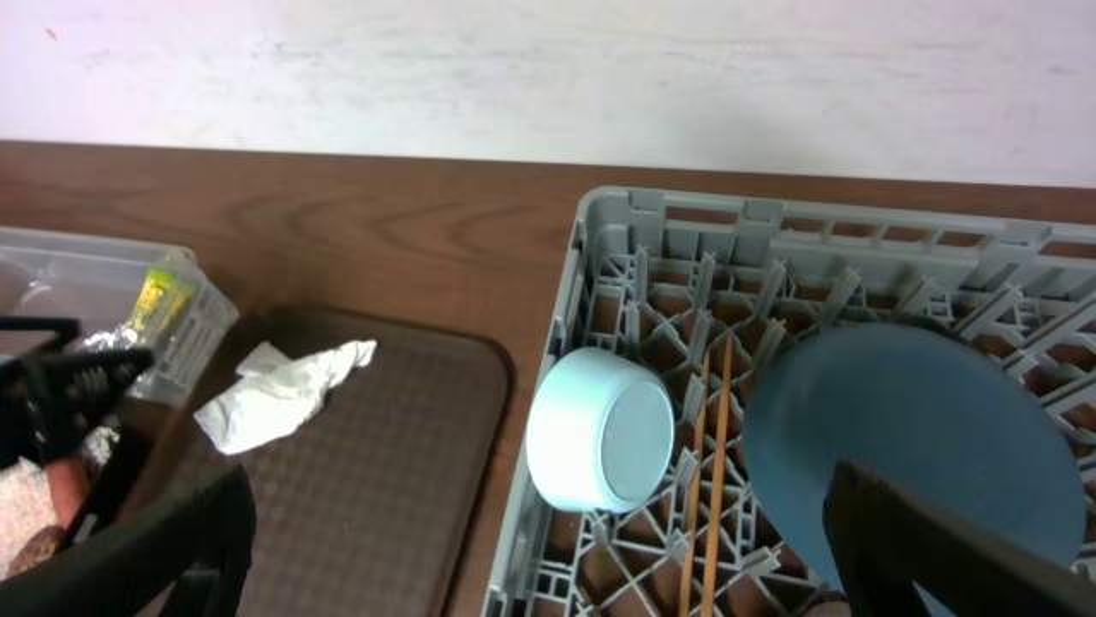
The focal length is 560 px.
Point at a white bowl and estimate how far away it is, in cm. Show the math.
Position in the image: (600, 431)
Edges: (597, 507), (602, 351)
Span in the image = √((602 - 597)² + (507 - 351)²) = 156 px
Actual span ≈ 10.3 cm
Depth = focal length · actual span / span in the image = 560 · 10.3 / 156 = 37.0 cm
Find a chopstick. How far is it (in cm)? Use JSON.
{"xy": [702, 413], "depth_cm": 45.2}
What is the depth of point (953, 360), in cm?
36.5
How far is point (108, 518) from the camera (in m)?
0.49
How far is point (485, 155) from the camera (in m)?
0.65
